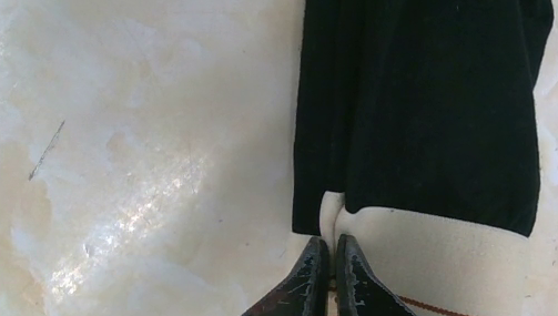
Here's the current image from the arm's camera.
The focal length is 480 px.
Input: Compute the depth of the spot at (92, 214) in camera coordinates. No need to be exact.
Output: Roughly 15 centimetres.
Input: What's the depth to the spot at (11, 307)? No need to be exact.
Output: Roughly 15 centimetres.
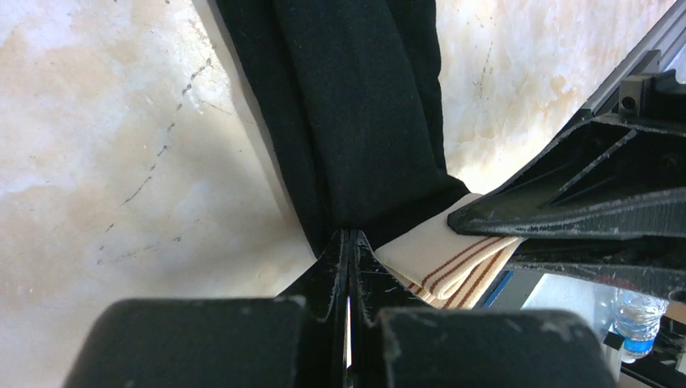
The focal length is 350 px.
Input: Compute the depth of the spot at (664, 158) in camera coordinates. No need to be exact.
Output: Roughly 13 centimetres.
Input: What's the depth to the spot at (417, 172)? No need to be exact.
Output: Roughly 16 centimetres.
